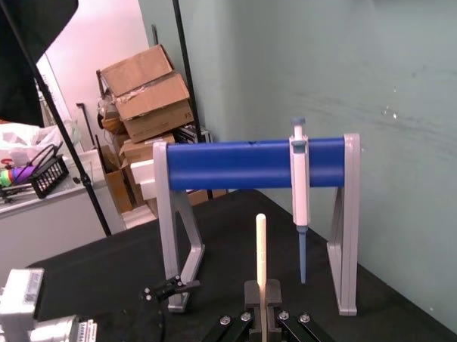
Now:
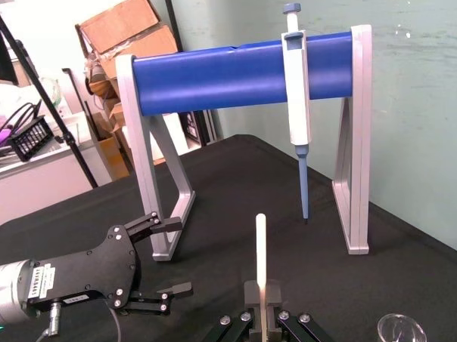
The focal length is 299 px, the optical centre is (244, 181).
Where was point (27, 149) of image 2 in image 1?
[44, 186]
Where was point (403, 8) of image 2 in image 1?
[390, 94]
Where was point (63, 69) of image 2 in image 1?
[77, 104]
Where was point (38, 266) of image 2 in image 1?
[83, 322]
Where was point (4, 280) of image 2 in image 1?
[58, 333]
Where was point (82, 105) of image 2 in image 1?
[93, 138]
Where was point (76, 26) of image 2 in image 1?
[98, 71]
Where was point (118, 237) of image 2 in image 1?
[148, 297]
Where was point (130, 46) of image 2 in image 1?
[144, 91]
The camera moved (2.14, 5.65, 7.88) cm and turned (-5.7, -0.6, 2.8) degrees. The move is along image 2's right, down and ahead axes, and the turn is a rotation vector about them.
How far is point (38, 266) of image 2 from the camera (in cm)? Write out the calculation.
Match in image 1: (83, 322)
Lens distortion: small
Without the rotation = (83, 322) rotated by (5.7, 0.6, -2.8) degrees = (100, 294)
Shift in x = 100 - 38 = 62 px
Pixels from centre = 100 - 244 = -144 px
Depth = (focal length · move right - pixels from centre · move ahead) / shift = (299 · 2.14 - (-144) · 7.88) / 62 = (639.86 - (-1134.72)) / 62 = 1774.58 / 62 = 28.6 cm
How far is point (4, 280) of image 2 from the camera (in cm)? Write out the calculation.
Match in image 1: (58, 333)
Lens distortion: small
Without the rotation = (58, 333) rotated by (5.7, 0.6, -2.8) degrees = (77, 305)
Shift in x = 77 - 4 = 73 px
Pixels from centre = 77 - 244 = -167 px
Depth = (focal length · move right - pixels from centre · move ahead) / shift = (299 · 2.14 - (-167) · 7.88) / 73 = (639.86 - (-1315.96)) / 73 = 1955.82 / 73 = 26.8 cm
